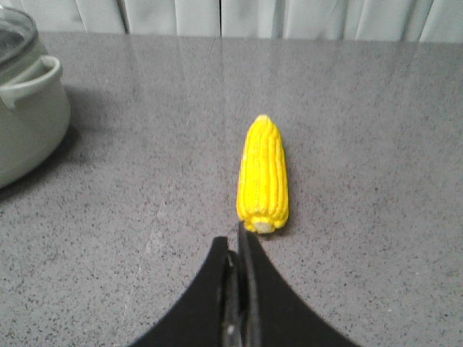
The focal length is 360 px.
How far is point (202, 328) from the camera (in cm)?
6.7
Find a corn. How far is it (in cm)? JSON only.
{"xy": [262, 206], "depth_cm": 32.9}
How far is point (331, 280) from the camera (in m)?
0.321
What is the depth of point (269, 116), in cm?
51.5
